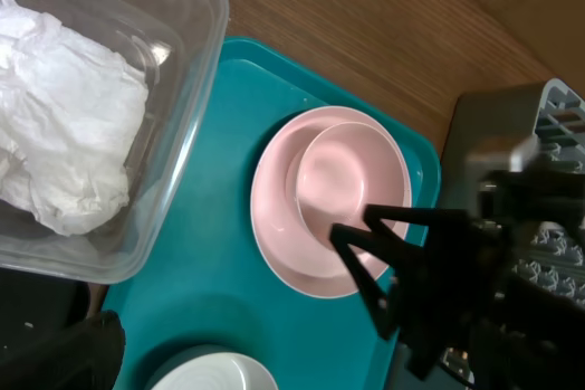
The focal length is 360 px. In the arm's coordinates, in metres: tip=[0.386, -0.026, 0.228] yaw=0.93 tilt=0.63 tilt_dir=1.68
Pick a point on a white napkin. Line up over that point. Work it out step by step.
White napkin: at (45, 94)
Going straight down, the gripper lands at: (163, 231)
Gap right in the picture ≈ -0.078 m
Gap up in the picture ≈ 0.096 m
Picture right, in the arm's axes = (cos(yaw), sin(yaw)) = (cos(0.93), sin(0.93)) = (0.598, 0.802)
Picture up, in the arm's axes = (-sin(yaw), cos(yaw)) = (-0.802, 0.598)
Move = gap right · picture right + gap up · picture up = -0.078 · (0.598, 0.802) + 0.096 · (-0.802, 0.598) = (-0.124, -0.005) m
Target = tip + move = (0.386, -0.026) + (-0.124, -0.005) = (0.262, -0.031) m
Length of the move = √((-0.124)² + (-0.005)²) = 0.124 m
Lined up before the move (within 0.02 m)? 0.124 ≥ 0.02, so no
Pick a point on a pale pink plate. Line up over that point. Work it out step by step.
Pale pink plate: at (305, 264)
Going straight down, the gripper lands at: (163, 231)
Gap right in the picture ≈ 0.134 m
Gap up in the picture ≈ -0.039 m
Picture right, in the arm's axes = (cos(yaw), sin(yaw)) = (cos(0.93), sin(0.93)) = (0.598, 0.802)
Picture up, in the arm's axes = (-sin(yaw), cos(yaw)) = (-0.802, 0.598)
Move = gap right · picture right + gap up · picture up = 0.134 · (0.598, 0.802) + (-0.039) · (-0.802, 0.598) = (0.111, 0.084) m
Target = tip + move = (0.386, -0.026) + (0.111, 0.084) = (0.497, 0.058) m
Length of the move = √(0.111² + 0.084²) = 0.139 m
Lined up before the move (within 0.02 m)? 0.139 ≥ 0.02, so no
